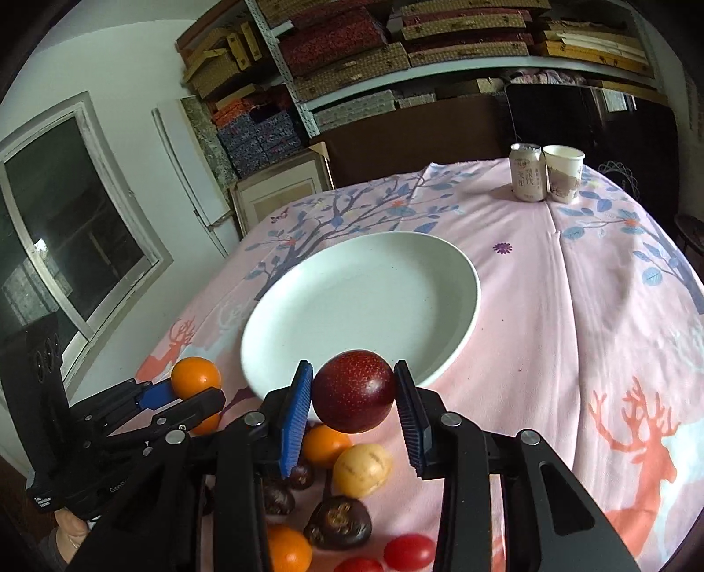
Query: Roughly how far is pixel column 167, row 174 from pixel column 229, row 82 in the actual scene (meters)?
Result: 0.643 m
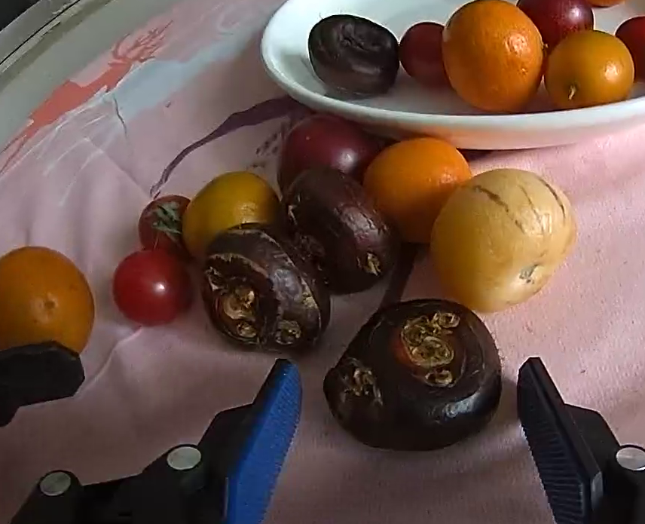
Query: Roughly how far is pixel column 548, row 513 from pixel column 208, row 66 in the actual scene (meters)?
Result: 0.332 m
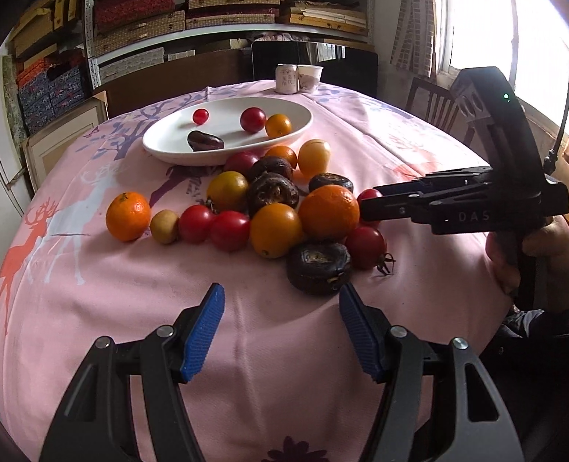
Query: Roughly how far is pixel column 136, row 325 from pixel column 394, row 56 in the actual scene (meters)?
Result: 1.910 m
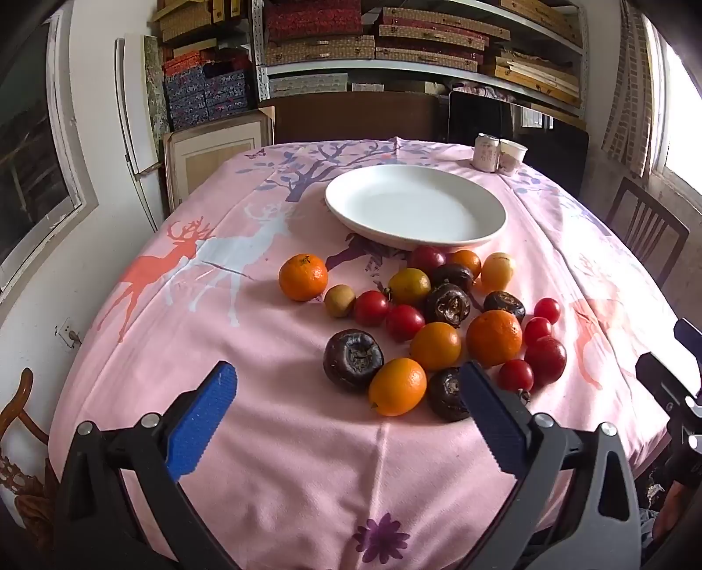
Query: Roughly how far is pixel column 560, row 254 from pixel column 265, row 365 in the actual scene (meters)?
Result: 0.406 m
